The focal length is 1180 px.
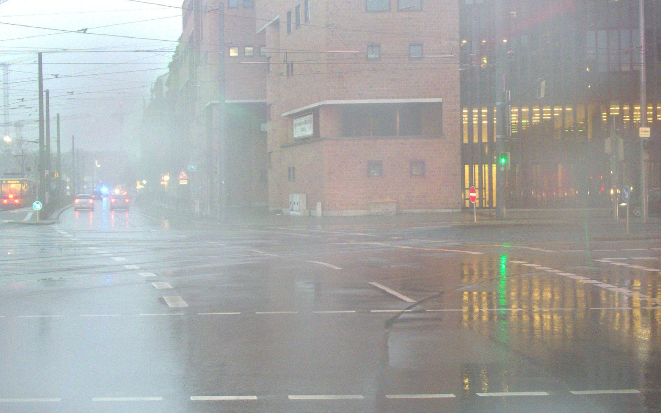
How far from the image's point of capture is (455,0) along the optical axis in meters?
66.6

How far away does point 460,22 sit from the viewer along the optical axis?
66677 millimetres

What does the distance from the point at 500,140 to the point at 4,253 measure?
2764 centimetres

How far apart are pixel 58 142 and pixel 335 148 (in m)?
16.6

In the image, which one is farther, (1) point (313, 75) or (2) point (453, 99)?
(1) point (313, 75)

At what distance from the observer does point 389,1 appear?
243 ft

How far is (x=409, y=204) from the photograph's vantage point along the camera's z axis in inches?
2633

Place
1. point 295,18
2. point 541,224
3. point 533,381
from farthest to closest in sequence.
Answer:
point 295,18 → point 541,224 → point 533,381

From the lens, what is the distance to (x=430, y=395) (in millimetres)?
8670

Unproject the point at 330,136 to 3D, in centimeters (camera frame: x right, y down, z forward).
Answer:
(11, -381, 6834)

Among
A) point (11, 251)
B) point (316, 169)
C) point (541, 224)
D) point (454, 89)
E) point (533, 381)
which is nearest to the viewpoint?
point (533, 381)

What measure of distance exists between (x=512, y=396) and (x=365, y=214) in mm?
58152

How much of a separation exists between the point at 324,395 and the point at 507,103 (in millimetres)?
51137

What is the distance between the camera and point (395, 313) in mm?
14324

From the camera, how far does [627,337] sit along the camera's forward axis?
4233 centimetres

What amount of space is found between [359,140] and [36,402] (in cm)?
5920

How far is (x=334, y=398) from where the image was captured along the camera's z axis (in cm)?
835

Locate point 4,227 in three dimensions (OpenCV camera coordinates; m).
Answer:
(-15.62, 1.20, 56.94)

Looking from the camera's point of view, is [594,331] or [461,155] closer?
[594,331]

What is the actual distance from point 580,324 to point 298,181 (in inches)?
1441

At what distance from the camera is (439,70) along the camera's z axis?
66681mm

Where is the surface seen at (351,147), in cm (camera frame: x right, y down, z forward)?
(133, -311, 6707)

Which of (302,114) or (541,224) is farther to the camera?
(302,114)
